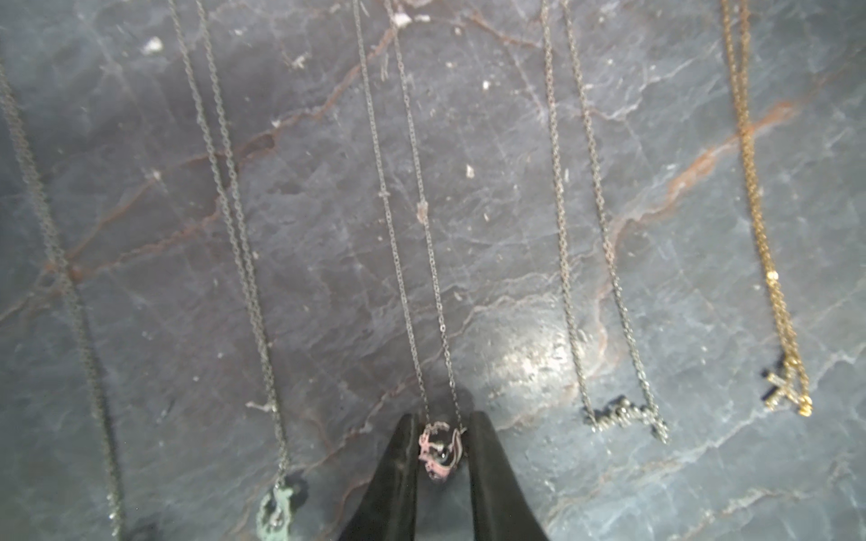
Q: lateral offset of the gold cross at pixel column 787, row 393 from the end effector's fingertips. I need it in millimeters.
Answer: Right 123 millimeters
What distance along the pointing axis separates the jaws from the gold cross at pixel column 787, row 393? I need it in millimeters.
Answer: 13 millimeters
